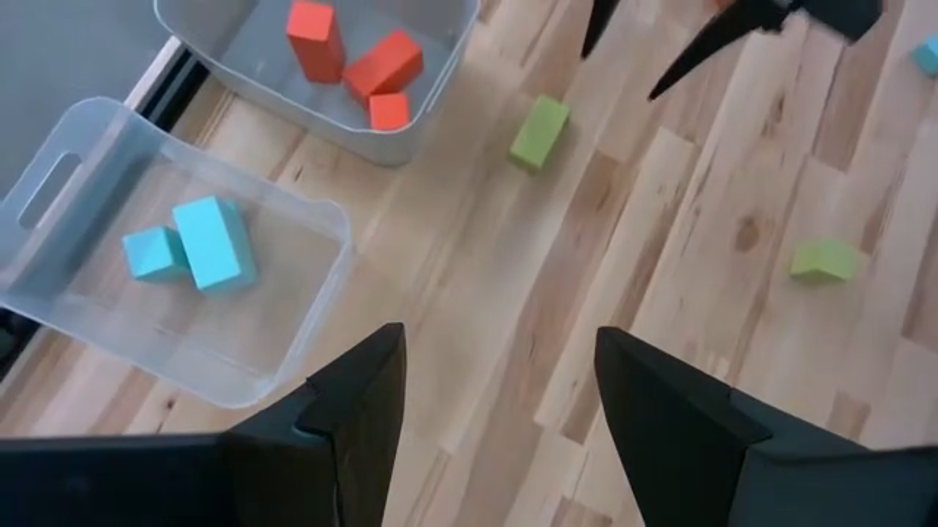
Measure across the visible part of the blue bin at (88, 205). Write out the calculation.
True size ~ 16.1 cm
Edges: (119, 356), (212, 157)
Size in the image = sqrt((212 - 119)**2 + (356 - 157)**2) = 220 px
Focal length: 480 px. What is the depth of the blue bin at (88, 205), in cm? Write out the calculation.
Depth = focal length * true size / size in the image = 480 * 16.1 / 220 = 35.1 cm
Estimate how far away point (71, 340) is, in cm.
34.3
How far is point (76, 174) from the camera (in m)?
0.321
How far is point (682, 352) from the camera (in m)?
0.385
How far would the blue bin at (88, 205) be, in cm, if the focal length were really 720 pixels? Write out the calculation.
Depth = focal length * true size / size in the image = 720 * 16.1 / 220 = 52.7 cm
